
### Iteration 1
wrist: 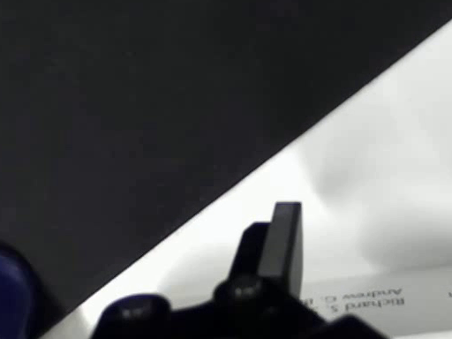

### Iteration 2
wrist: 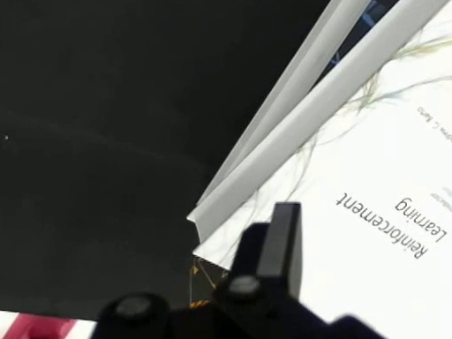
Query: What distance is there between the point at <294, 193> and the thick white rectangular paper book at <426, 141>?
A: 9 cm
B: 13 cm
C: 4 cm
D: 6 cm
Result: A
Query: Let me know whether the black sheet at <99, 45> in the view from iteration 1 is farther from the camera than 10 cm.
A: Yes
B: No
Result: A
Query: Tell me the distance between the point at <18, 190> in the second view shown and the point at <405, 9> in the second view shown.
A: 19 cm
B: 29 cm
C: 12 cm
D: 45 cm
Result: B
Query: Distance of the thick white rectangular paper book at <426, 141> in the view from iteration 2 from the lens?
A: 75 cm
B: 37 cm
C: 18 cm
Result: B
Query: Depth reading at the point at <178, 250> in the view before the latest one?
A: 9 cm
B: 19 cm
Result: B
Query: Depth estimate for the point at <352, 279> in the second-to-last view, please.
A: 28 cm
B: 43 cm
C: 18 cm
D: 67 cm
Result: C
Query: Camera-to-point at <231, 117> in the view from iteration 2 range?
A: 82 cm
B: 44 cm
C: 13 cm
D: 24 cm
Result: B
